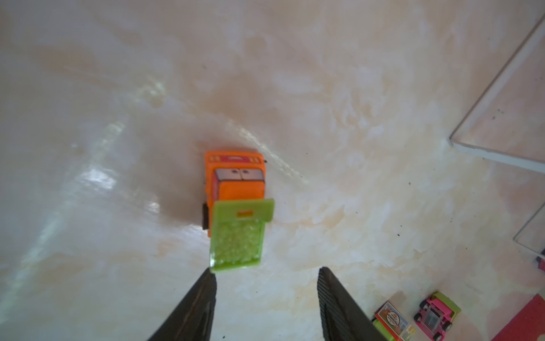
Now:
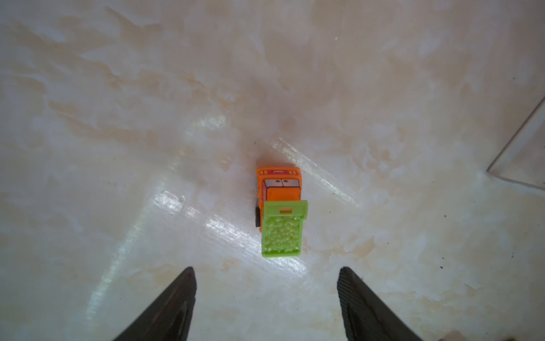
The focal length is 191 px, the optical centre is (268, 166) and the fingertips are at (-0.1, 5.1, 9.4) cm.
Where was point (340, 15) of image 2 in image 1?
out of view
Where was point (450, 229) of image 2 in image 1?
[411, 197]
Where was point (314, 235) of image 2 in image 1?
[281, 205]
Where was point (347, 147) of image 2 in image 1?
[327, 93]
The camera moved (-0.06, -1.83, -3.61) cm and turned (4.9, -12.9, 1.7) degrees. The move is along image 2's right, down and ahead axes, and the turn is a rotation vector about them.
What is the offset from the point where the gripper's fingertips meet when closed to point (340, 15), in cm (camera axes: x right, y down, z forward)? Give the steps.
In image 1: out of view, so can't triangulate
Depth ≈ 11.5 cm
Right of the camera ≈ 4.3 cm
Down from the camera ≈ -8.5 cm
Offset = (right, down, depth) - fingertips = (4.3, -8.5, 11.5) - (-0.1, 5.1, 9.4) = (4.4, -13.6, 2.1) cm
Would the fingertips close on that exact spot? no
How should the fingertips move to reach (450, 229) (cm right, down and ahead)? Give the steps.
In image 1: (411, 197)
Lens distortion: small
Corrected for the turn = (411, 197) rotated by (-4.9, 12.9, -1.7) degrees = (499, 218)
Shift in x = 499 - 450 = 49 px
Pixels from centre = 499 - 268 = 231 px
Depth = (focal length · move right - pixels from centre · move ahead) / shift = (191 · (-0.06) - 231 · (-3.61)) / 49 = (-11.46 - (-833.91)) / 49 = 822.45 / 49 = 16.8 cm
Right of the camera ≈ 16.1 cm
Down from the camera ≈ 5.2 cm
Offset = (right, down, depth) - fingertips = (16.1, 5.2, 16.8) - (-0.1, 5.1, 9.4) = (16.2, 0.1, 7.4) cm
Would the fingertips close on that exact spot? no
